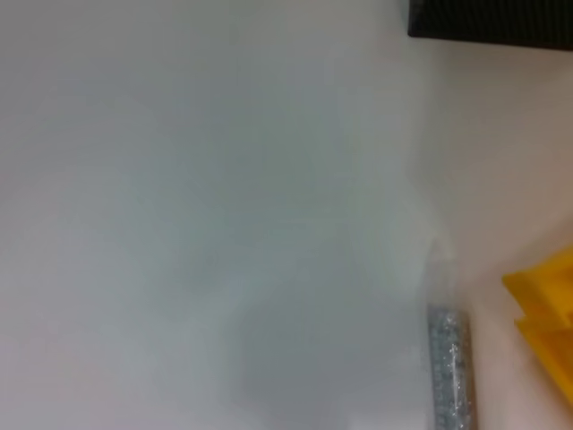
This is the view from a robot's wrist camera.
- more distant: the spot at pixel (x=446, y=155) or the spot at pixel (x=552, y=326): The spot at pixel (x=446, y=155).
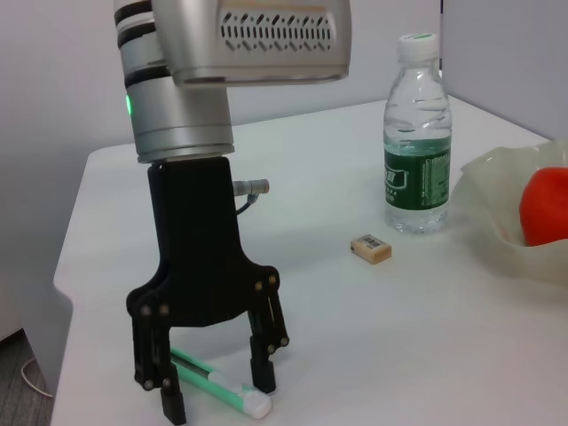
- more distant: the spot at pixel (x=220, y=305) or the spot at pixel (x=377, y=120): The spot at pixel (x=377, y=120).
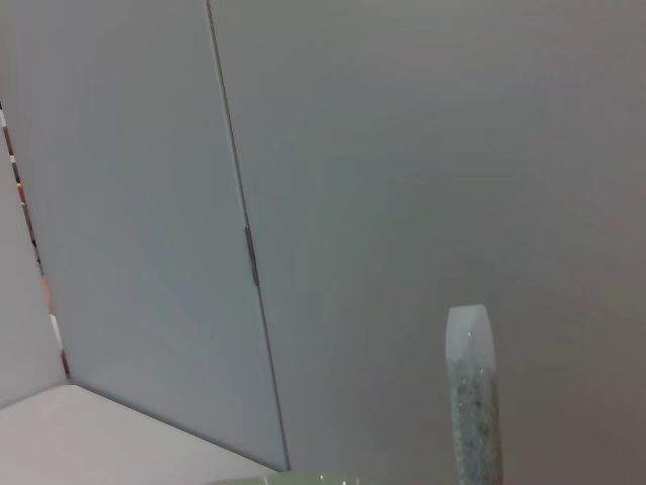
- more distant: the spot at pixel (x=123, y=413) or the spot at pixel (x=519, y=415): The spot at pixel (x=123, y=413).
